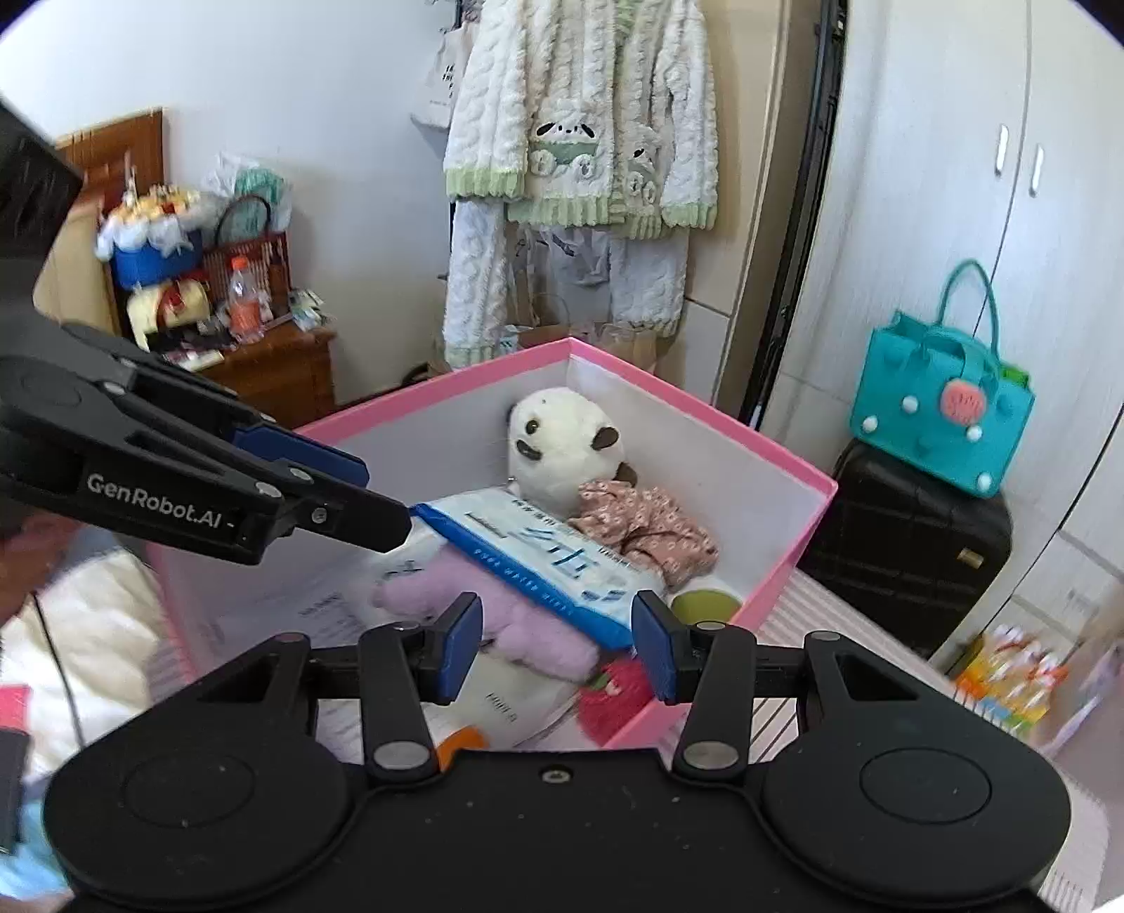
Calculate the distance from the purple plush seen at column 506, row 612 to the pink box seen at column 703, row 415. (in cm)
16.0 cm.
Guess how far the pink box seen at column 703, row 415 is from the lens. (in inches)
11.8 in.
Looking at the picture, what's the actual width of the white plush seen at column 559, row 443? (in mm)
74 mm.
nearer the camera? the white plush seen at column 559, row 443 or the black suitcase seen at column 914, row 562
The white plush.
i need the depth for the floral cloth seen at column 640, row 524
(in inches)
12.0 in.
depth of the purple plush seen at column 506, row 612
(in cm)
24.1 cm.
